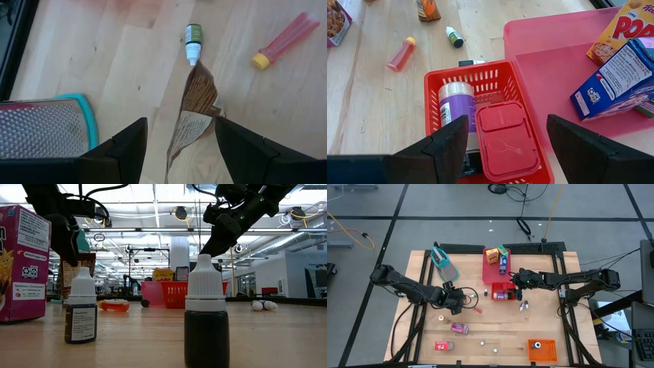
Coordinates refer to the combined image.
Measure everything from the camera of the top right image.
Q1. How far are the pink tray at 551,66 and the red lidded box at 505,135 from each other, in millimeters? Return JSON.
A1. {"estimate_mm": 190}

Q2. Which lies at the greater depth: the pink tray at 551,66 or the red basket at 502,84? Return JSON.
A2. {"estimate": "pink tray"}

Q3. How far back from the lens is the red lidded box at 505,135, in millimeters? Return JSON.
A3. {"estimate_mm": 142}

